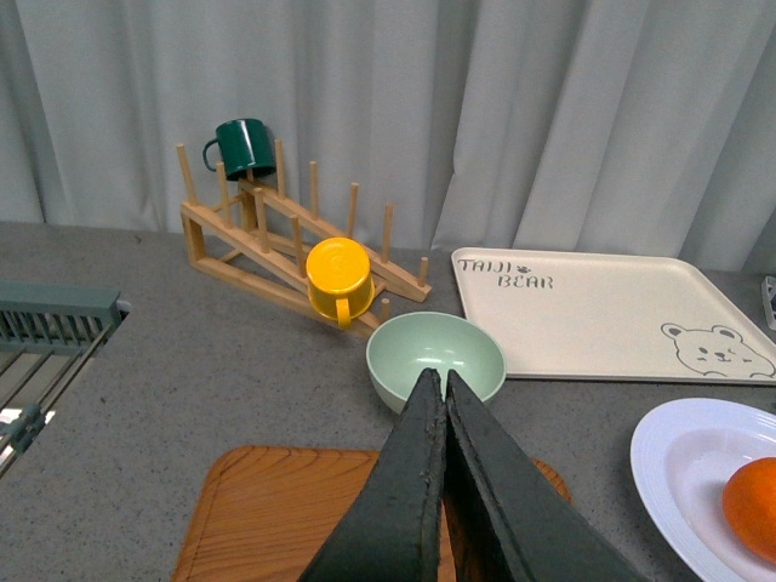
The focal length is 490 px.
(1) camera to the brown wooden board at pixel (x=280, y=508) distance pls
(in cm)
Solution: Around 37.6 cm
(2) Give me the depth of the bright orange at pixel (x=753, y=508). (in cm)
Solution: Around 36.0 cm
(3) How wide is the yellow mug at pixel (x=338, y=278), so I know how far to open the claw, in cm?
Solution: Around 6.8 cm
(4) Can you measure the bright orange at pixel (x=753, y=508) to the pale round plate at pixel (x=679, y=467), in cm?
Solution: Around 7.1 cm
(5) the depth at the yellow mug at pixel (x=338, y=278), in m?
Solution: Around 0.494 m
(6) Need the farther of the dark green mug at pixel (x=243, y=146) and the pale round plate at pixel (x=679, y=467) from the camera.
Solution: The dark green mug
